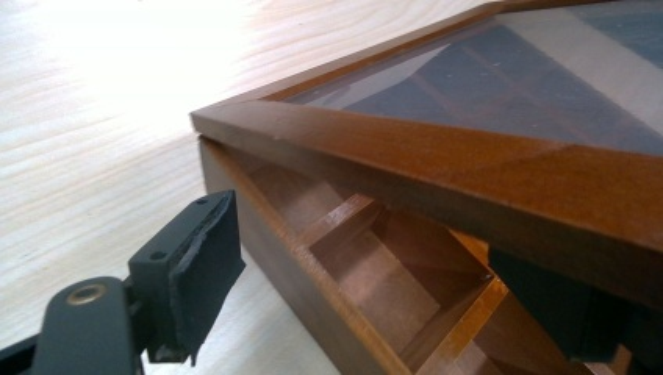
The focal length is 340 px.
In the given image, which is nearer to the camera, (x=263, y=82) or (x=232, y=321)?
(x=232, y=321)

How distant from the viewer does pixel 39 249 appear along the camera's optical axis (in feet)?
0.518

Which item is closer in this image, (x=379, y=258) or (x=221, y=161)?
(x=221, y=161)

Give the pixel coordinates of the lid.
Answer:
[469, 157]

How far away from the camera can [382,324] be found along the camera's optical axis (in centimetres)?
17.3

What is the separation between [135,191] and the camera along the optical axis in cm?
18.3

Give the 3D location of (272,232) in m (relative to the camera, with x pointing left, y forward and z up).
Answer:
(0.020, 0.118, -0.015)

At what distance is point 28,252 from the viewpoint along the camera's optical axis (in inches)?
6.15

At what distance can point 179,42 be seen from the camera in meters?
0.255

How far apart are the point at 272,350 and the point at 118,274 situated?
3.20 inches

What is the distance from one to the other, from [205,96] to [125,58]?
63 mm

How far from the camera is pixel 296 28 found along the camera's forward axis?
0.298 meters

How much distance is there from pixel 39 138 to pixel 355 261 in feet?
0.623

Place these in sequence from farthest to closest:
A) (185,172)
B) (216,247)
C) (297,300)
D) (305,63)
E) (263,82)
(305,63), (263,82), (185,172), (297,300), (216,247)

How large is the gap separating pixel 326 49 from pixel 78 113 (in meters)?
0.187

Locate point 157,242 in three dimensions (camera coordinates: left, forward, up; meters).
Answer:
(0.037, 0.071, -0.012)

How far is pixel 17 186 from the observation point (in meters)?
0.171

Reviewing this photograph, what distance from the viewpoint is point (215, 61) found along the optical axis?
25.3 cm
